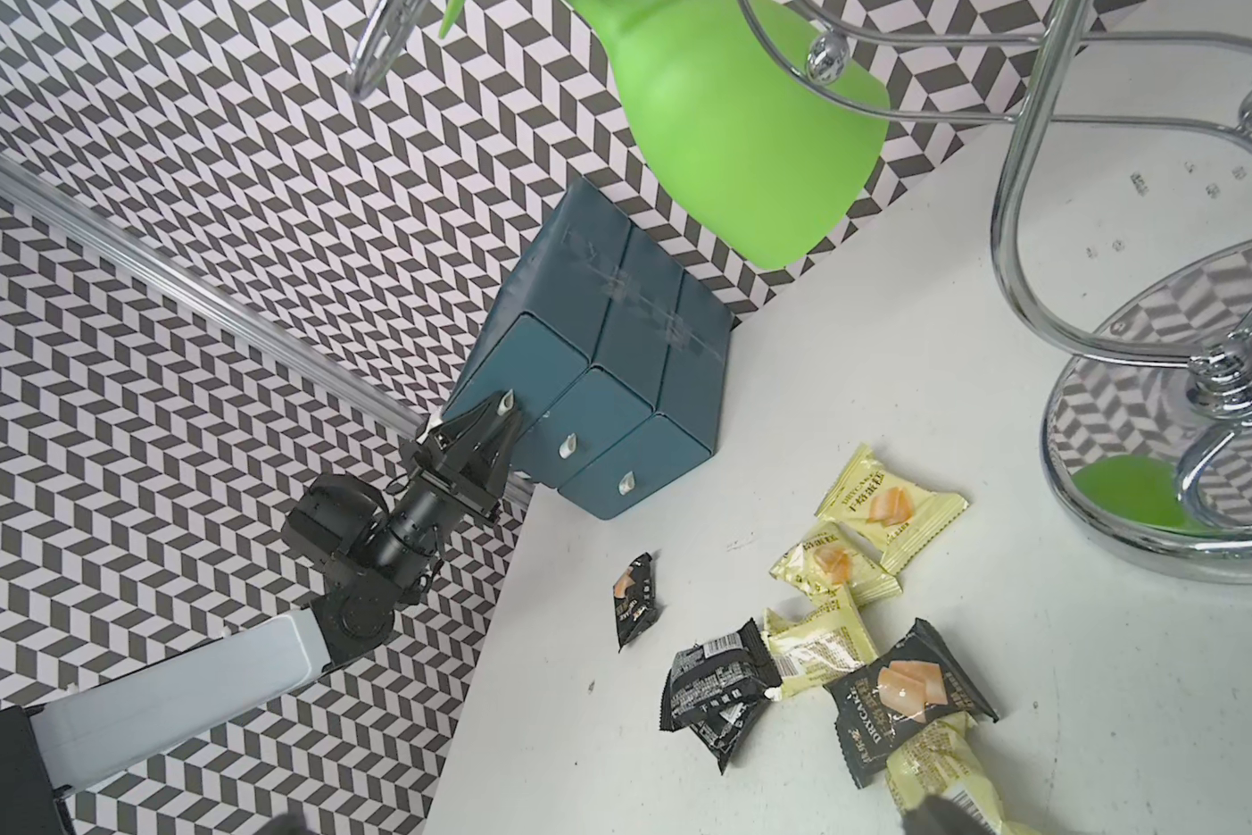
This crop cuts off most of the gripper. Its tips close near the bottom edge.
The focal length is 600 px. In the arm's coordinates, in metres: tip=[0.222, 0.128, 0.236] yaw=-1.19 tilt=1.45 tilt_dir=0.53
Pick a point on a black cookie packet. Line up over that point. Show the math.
Black cookie packet: at (721, 674)
Where the gripper would land: below the image
Gap right in the image ≈ -0.120 m
Gap up in the image ≈ 0.191 m
Image right, in the arm's axes = (cos(yaw), sin(yaw)) = (cos(-1.19), sin(-1.19)) = (0.372, -0.928)
Image up, in the arm's axes = (-sin(yaw), cos(yaw)) = (0.928, 0.372)
Move = gap right × image right + gap up × image up = -0.120 × (0.372, -0.928) + 0.191 × (0.928, 0.372) = (0.133, 0.182) m
New position = tip + move = (0.222, 0.128) + (0.133, 0.182) = (0.355, 0.310) m
Length of the move = √(0.133² + 0.182²) = 0.225 m
Lined up already (within 0.02 m)? 0.225 ≥ 0.02, so no
